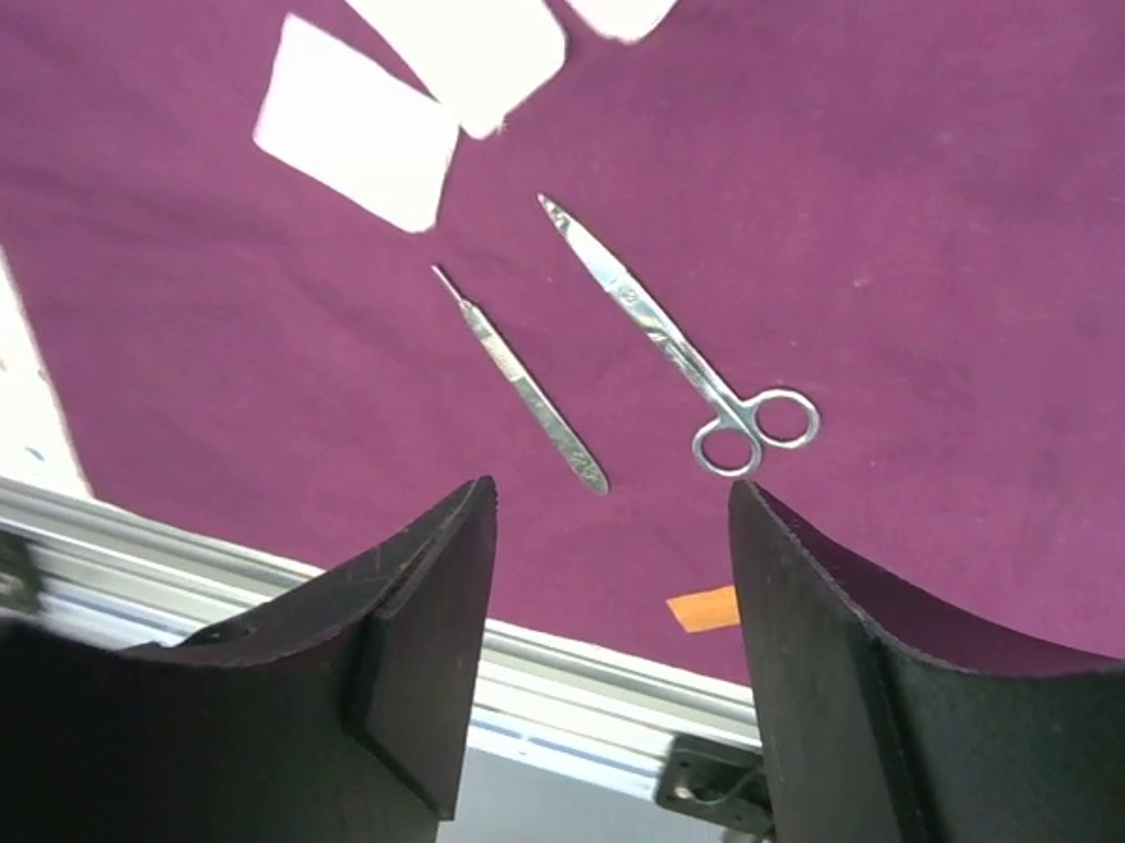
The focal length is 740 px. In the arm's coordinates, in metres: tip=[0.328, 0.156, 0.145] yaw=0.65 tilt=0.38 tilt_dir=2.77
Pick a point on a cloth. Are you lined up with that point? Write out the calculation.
Cloth: at (896, 170)
Spot straight below the gripper: (689, 263)
Offset right in the picture ~ 0.062 m
Offset up in the picture ~ 0.036 m
Picture right, in the arm's axes = (cos(yaw), sin(yaw)) = (cos(0.65), sin(0.65)) = (0.796, 0.605)
Picture up, in the arm's axes = (-sin(yaw), cos(yaw)) = (-0.605, 0.796)
Move = offset right * picture right + offset up * picture up = 0.062 * (0.796, 0.605) + 0.036 * (-0.605, 0.796) = (0.028, 0.066) m
Goal = tip + move = (0.328, 0.156) + (0.028, 0.066) = (0.356, 0.222) m
Length of the move = sqrt(0.028**2 + 0.066**2) = 0.072 m
Lined up (within 0.02 m)? 0.072 >= 0.02, so no
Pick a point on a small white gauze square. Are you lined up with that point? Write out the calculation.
Small white gauze square: at (341, 119)
Spot straight below the gripper: (689, 263)
Offset right in the picture ~ -0.122 m
Offset up in the picture ~ 0.043 m
Picture right, in the arm's axes = (cos(yaw), sin(yaw)) = (cos(0.65), sin(0.65)) = (0.796, 0.605)
Picture up, in the arm's axes = (-sin(yaw), cos(yaw)) = (-0.605, 0.796)
Move = offset right * picture right + offset up * picture up = -0.122 * (0.796, 0.605) + 0.043 * (-0.605, 0.796) = (-0.123, -0.040) m
Goal = tip + move = (0.328, 0.156) + (-0.123, -0.040) = (0.205, 0.116) m
Length of the move = sqrt((-0.123)**2 + (-0.040)**2) = 0.129 m
Lined up (within 0.02 m)? 0.129 >= 0.02, so no
